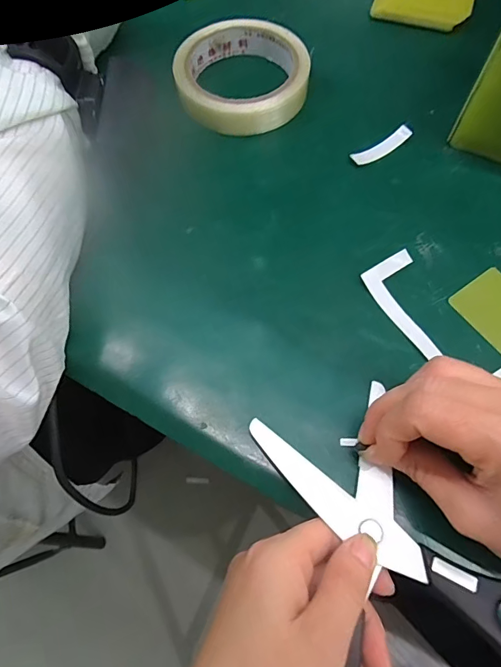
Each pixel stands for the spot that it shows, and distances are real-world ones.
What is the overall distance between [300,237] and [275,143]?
0.270 feet

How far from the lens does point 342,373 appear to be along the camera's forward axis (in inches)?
9.32

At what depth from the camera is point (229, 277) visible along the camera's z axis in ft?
0.867

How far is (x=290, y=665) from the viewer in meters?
0.149

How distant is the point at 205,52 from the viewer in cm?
32.9

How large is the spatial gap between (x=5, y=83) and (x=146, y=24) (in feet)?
0.597

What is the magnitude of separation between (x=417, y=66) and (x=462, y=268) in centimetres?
18.6

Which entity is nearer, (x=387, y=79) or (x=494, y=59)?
(x=494, y=59)

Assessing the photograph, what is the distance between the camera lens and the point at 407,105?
31.4 centimetres

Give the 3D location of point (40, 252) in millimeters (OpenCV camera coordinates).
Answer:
(-106, -41, 213)

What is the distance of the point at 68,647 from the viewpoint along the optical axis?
80.9 centimetres

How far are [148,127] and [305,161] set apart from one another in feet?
0.376

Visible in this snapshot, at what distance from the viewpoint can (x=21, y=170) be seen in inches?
8.49

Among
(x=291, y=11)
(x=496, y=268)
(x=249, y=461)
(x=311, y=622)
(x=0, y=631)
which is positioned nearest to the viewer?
(x=311, y=622)

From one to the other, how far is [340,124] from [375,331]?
16.3cm

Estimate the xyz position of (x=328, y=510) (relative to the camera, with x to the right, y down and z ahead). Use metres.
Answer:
(0.037, 0.085, 0.202)

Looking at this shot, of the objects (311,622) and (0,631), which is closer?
(311,622)

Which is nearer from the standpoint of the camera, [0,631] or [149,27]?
[149,27]

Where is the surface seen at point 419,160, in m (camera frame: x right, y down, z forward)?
(0.119, -0.122, 0.297)

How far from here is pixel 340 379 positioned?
0.773 ft

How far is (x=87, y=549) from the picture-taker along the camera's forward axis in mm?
849

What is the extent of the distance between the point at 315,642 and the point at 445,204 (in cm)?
25.8

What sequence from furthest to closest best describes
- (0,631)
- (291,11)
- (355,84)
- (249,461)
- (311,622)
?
(0,631) → (291,11) → (355,84) → (249,461) → (311,622)
